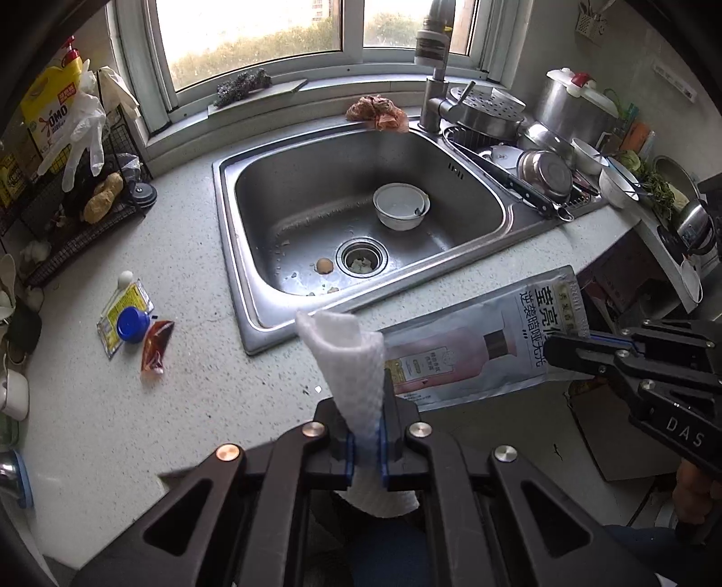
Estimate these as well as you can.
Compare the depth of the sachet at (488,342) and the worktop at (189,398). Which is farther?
worktop
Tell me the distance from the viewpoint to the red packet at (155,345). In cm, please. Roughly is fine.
24
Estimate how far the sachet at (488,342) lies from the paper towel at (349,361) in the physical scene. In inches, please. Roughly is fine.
4
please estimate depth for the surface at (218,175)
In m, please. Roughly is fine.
0.39
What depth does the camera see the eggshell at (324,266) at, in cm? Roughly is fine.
54
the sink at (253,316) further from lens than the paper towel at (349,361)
yep
